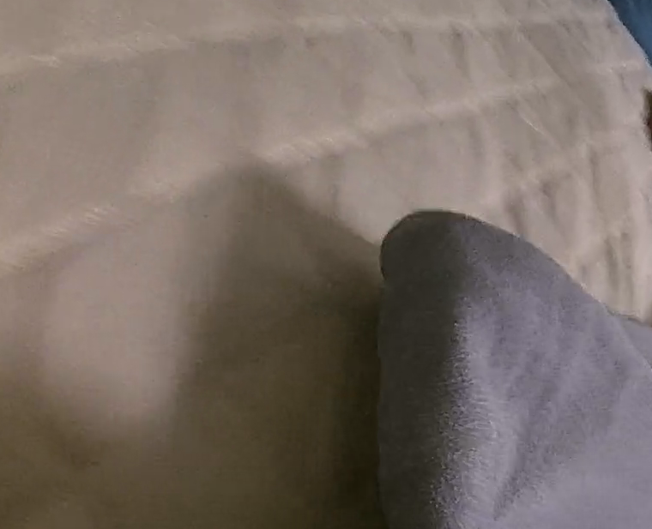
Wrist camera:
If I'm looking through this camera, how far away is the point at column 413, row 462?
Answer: 4.8 inches.
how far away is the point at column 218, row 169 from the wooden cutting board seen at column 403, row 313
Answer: Not in frame.
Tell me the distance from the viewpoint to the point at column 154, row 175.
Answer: 6.0 inches.
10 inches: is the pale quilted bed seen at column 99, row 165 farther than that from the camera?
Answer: Nope.
